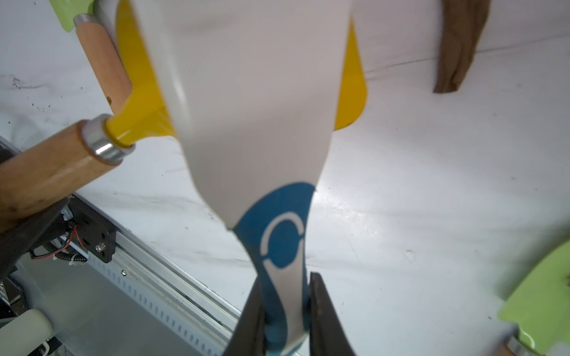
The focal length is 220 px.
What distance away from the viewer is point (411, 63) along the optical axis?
0.128 metres

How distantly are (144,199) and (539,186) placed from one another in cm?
34.6

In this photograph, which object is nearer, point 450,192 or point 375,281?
point 450,192

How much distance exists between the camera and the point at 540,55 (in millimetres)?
109

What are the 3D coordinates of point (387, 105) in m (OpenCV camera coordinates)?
(0.068, -0.045, 0.140)

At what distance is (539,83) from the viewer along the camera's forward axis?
11.3 centimetres

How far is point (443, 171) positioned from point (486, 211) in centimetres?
3.6

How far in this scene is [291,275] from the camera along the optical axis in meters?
0.066

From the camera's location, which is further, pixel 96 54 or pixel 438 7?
pixel 96 54

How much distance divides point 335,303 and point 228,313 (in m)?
0.145

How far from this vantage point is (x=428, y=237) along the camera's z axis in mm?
161

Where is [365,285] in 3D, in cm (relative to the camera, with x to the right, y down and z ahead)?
(7.0, 8.7, 19.3)

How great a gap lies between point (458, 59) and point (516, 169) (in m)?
0.072

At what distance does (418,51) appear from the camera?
126 mm

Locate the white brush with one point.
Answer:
(258, 98)

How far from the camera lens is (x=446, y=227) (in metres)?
0.154

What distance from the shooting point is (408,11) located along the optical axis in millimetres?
121

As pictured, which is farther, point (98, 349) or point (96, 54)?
point (98, 349)
